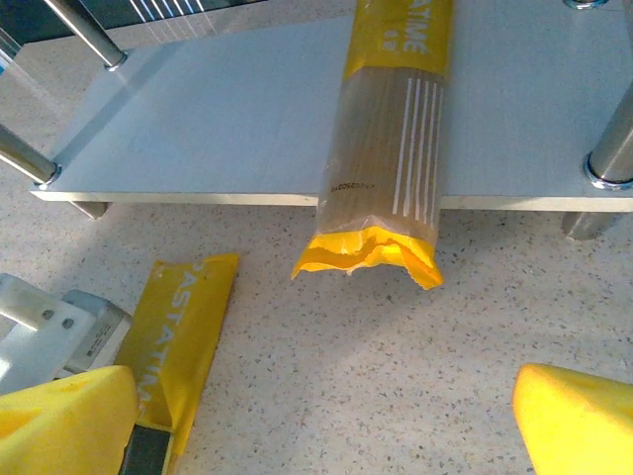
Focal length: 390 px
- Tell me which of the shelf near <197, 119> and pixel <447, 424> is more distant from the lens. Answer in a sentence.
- The more distant is the shelf near <197, 119>.
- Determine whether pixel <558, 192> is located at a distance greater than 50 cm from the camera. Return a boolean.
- False
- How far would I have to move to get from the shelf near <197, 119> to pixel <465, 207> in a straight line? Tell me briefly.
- Estimated: 24.3 cm.
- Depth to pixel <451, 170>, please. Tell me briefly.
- Around 25.0 cm.
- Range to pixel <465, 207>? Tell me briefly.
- About 24.6 cm.
